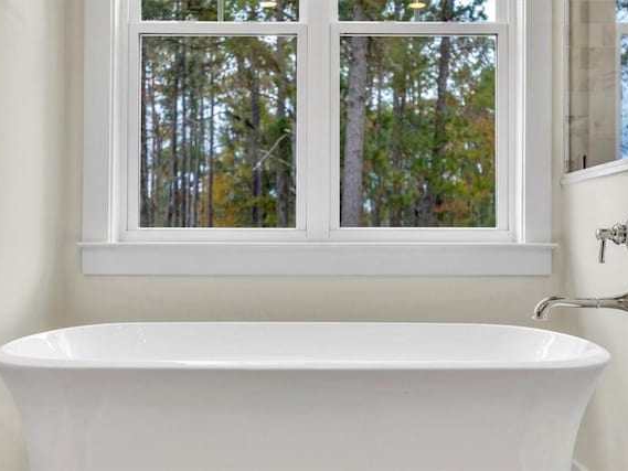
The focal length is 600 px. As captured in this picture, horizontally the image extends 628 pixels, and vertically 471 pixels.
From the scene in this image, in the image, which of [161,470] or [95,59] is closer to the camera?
[161,470]

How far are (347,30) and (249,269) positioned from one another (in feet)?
3.14

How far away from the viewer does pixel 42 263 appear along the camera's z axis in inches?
78.0

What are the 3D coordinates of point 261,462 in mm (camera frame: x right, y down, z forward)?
(-114, 491, 1295)

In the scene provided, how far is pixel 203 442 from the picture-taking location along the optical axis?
129 cm

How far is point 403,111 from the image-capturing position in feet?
7.40

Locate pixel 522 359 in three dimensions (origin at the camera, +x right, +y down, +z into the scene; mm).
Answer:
(628, 372, 1794)

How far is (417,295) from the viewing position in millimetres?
2108

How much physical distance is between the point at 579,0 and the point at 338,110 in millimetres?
893

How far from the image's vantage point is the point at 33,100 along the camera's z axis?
1.92 meters

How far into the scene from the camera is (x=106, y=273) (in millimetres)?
2118

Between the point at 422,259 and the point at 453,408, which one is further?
the point at 422,259

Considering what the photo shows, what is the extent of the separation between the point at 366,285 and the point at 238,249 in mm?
467

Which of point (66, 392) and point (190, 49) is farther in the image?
point (190, 49)

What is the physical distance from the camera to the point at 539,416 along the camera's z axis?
127cm

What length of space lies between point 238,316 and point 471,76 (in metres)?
1.24

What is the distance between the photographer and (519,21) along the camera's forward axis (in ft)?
7.14

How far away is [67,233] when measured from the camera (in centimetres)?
214

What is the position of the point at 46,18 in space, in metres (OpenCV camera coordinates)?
(-0.89, -0.72, 2.00)

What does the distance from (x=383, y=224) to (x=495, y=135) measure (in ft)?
1.76

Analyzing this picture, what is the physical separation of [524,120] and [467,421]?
125 cm
